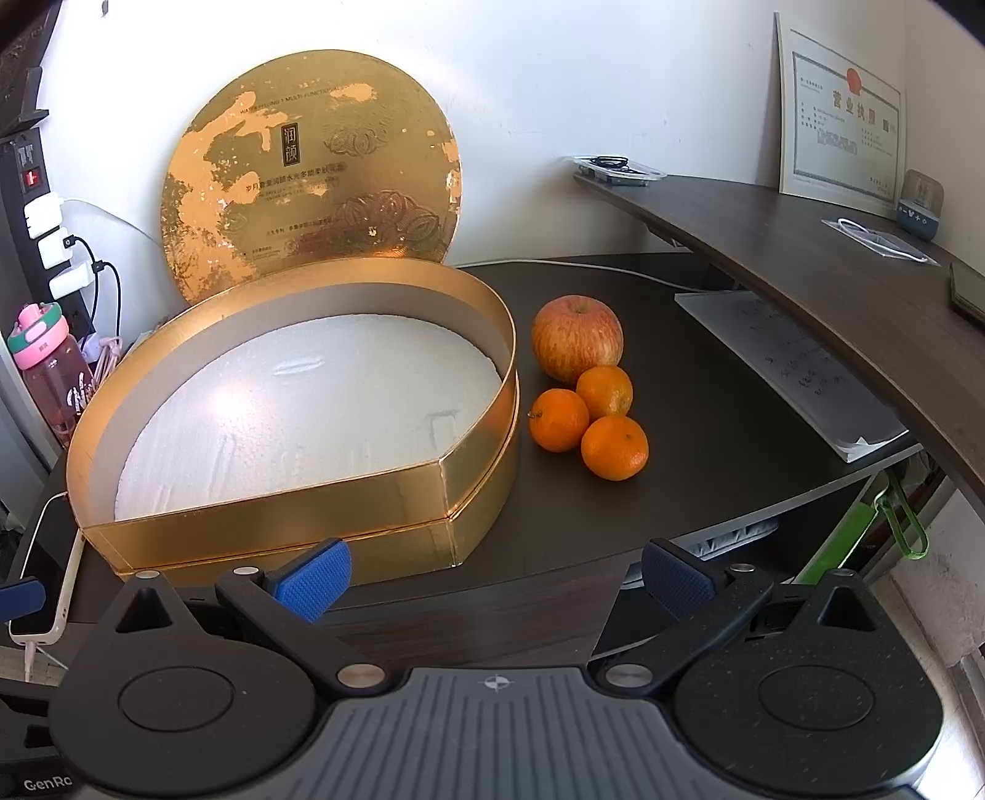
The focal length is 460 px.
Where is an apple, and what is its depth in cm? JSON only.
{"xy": [576, 334], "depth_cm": 34.2}
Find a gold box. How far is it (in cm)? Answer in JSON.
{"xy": [418, 517], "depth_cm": 22.7}
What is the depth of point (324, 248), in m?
0.43
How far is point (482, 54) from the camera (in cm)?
40.6
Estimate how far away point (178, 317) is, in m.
0.36
